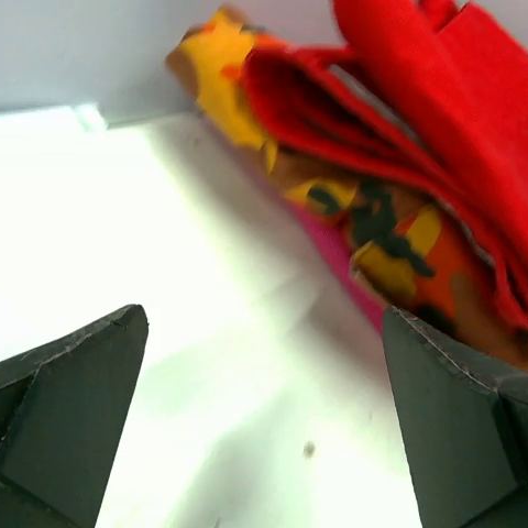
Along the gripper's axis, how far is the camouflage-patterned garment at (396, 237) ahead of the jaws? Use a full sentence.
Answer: The fingertips would draw even with the camouflage-patterned garment at (396, 237) after a forward move of 5.9 cm.
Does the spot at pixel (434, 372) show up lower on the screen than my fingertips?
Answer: Yes.
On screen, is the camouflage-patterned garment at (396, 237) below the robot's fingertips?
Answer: No.
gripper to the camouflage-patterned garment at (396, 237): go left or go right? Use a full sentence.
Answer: To bring the tool in line with the camouflage-patterned garment at (396, 237), nudge it right.
